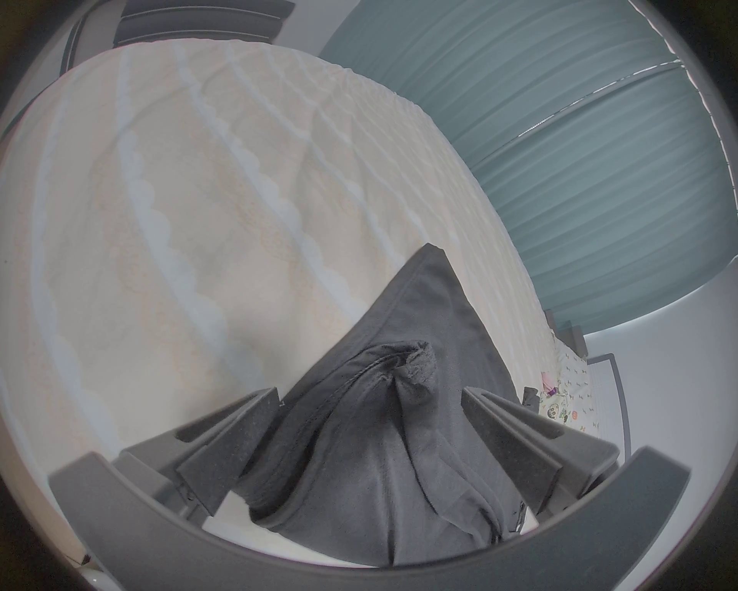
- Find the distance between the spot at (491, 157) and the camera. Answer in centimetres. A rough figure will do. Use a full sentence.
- In camera coordinates, the spot at (491, 157) has a depth of 101 centimetres.
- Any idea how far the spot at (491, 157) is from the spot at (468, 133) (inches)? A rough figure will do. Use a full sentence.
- The vector from the spot at (491, 157) to the spot at (468, 133) has a length of 9 inches.
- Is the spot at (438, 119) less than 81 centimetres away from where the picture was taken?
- no
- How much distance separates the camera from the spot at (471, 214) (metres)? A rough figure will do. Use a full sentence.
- The distance from the camera to the spot at (471, 214) is 0.46 metres.
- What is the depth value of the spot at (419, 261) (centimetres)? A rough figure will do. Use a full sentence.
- From where the picture was taken, the spot at (419, 261) is about 20 centimetres away.
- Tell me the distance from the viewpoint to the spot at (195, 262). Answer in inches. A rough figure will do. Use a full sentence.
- The camera sees the spot at (195, 262) at a depth of 3 inches.
